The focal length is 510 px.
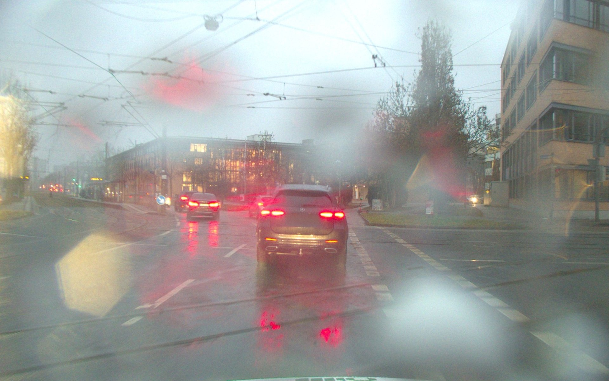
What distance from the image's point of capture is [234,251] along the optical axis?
30.7 feet

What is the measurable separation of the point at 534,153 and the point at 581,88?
8332 millimetres

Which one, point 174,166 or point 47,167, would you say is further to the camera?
point 174,166

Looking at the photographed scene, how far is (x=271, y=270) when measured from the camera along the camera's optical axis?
9.51m

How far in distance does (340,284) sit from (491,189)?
58.7 m

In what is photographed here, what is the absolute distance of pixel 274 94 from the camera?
22.9 meters

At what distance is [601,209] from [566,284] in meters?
28.8

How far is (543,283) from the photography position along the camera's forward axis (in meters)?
8.76

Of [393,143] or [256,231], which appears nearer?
[256,231]

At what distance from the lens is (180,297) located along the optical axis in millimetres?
7314

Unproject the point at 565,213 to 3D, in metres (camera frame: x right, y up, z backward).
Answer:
(15.80, -1.55, -31.57)

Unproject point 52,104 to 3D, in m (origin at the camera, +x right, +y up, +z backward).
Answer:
(-17.30, 5.33, -34.46)

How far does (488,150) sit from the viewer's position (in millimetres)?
28783

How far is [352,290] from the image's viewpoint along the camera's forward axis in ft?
31.1

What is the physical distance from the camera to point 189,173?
115 feet

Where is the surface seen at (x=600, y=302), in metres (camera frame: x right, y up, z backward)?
(4.08, -1.53, -7.18)

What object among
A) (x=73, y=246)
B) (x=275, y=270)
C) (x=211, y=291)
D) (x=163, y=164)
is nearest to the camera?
(x=211, y=291)

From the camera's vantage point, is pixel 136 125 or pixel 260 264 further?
pixel 136 125

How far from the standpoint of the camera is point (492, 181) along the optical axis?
62.5 meters

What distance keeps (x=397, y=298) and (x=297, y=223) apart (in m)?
2.70

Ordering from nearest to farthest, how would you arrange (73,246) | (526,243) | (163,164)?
(73,246)
(526,243)
(163,164)

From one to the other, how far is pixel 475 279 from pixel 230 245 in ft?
14.4

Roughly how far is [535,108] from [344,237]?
3382 cm
